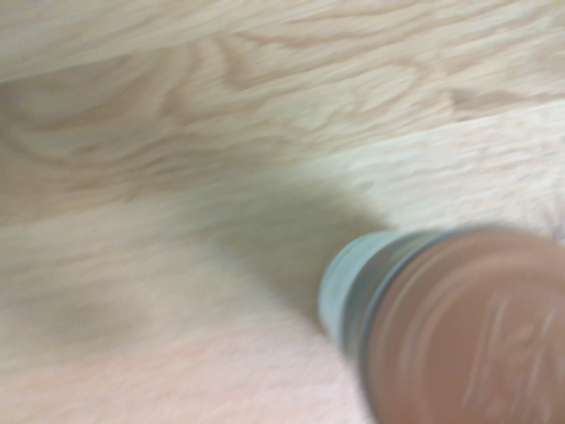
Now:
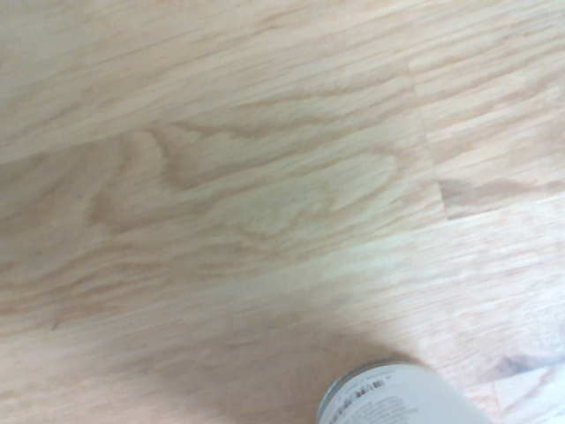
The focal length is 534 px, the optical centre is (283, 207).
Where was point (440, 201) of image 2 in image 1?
[450, 106]
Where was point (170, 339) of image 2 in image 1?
[225, 213]
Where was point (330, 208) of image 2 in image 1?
[360, 110]
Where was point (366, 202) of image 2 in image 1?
[390, 106]
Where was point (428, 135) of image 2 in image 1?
[442, 51]
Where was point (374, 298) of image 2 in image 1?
[393, 185]
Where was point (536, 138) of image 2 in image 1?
[529, 57]
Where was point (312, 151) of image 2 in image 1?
[347, 61]
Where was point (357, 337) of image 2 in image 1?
[378, 217]
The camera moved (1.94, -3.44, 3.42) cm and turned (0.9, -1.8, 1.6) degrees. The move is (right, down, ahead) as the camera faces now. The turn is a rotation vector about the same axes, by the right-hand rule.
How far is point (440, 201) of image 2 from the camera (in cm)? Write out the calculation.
In image 1: (450, 106)
Lens distortion: small
Without the rotation = (450, 106) rotated by (-0.9, 1.8, -1.6) degrees = (465, 109)
Shift in y = 109 - 201 = -92 px
Pixels from centre = 109 - 207 = -98 px
Depth = (focal length · move down - pixels from centre · move ahead) / shift = (534 · (-3.44) - (-98) · 3.42) / (-92) = (-1836.96 - (-335.16)) / (-92) = -1501.8 / (-92) = 16.3 cm
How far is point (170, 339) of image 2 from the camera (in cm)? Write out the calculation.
In image 1: (225, 213)
Lens distortion: small
Without the rotation = (225, 213) rotated by (-0.9, 1.8, -1.6) degrees = (242, 223)
Shift in y = 223 - 339 = -116 px
Pixels from centre = 223 - 207 = 16 px
Depth = (focal length · move down - pixels from centre · move ahead) / shift = (534 · (-3.44) - 16 · 3.42) / (-116) = (-1836.96 - 54.72) / (-116) = -1891.68 / (-116) = 16.3 cm
